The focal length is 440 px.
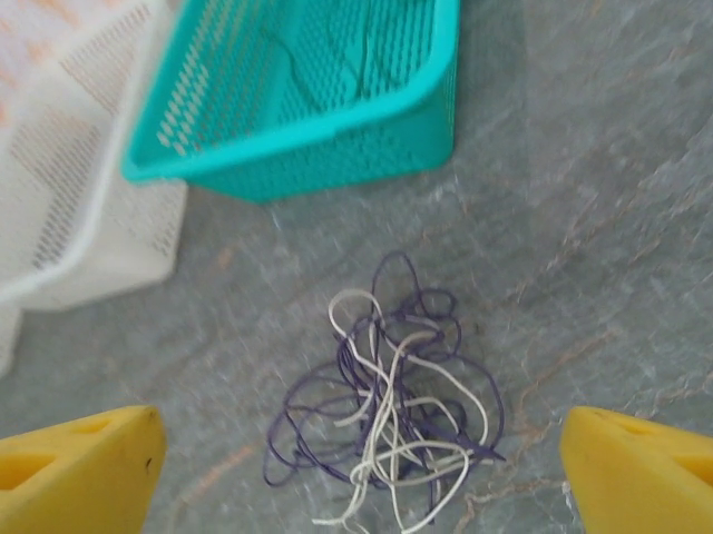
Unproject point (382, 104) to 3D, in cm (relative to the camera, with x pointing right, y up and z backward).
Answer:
(1.1, 7.8, -21.3)

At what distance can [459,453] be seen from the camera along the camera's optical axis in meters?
0.235

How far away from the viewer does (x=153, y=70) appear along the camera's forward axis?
39.6 cm

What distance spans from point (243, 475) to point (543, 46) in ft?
1.209

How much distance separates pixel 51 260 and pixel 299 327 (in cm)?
36.7

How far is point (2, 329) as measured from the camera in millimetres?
501

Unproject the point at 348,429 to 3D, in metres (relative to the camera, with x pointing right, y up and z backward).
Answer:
(-0.008, -0.104, -0.272)

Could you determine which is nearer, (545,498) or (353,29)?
(545,498)

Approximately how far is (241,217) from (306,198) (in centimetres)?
7.4

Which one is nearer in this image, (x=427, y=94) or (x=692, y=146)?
(x=427, y=94)

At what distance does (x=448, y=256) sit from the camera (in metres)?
0.283

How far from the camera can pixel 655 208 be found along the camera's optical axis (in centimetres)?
23.4

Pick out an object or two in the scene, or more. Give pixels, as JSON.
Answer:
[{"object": "cables", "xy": [384, 428]}]

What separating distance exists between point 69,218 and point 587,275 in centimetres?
56.8

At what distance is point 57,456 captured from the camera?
2.72 inches

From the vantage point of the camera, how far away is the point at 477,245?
27.6 cm

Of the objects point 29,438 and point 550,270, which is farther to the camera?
point 550,270

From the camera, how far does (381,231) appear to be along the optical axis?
31.8 cm
